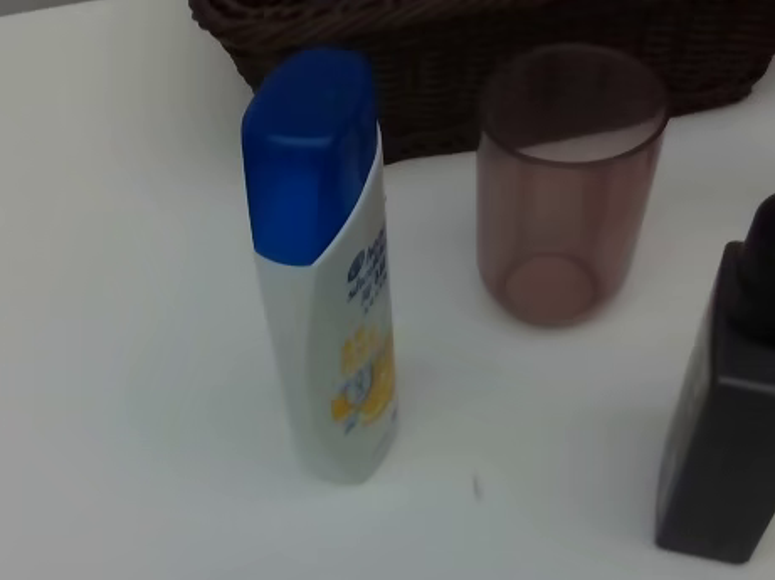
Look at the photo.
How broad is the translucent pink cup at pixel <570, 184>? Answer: Approximately 6.7 cm.
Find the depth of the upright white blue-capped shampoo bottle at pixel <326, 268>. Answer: Approximately 32.0 cm.
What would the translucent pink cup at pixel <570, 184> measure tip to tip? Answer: Approximately 11.6 cm.
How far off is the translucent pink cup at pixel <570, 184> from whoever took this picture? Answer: Approximately 37.6 cm.
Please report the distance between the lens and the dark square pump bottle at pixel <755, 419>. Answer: Approximately 30.5 cm.
